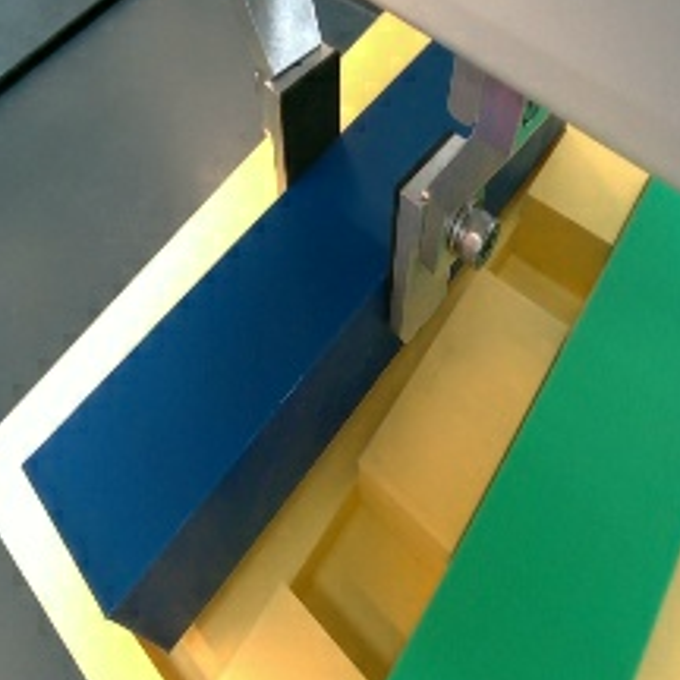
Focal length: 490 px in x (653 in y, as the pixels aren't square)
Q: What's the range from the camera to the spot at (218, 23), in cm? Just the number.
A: 34.0
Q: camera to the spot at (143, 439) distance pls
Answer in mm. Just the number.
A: 119
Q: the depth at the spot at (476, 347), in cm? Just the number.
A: 15.7
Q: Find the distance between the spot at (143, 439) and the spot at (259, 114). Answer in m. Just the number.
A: 0.214
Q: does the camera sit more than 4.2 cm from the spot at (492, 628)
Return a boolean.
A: true
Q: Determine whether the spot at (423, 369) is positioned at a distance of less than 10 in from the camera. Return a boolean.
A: true
